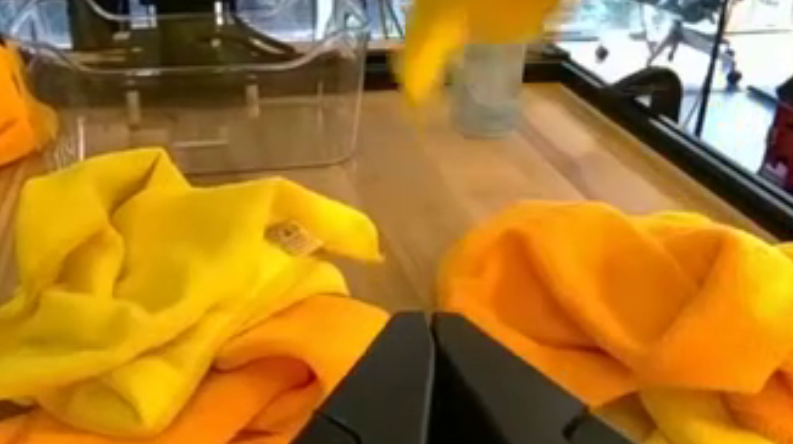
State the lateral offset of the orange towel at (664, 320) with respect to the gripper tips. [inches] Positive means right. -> 4.6
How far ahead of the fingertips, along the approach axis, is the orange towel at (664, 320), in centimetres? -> 20.0
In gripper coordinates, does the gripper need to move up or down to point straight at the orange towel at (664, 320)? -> down
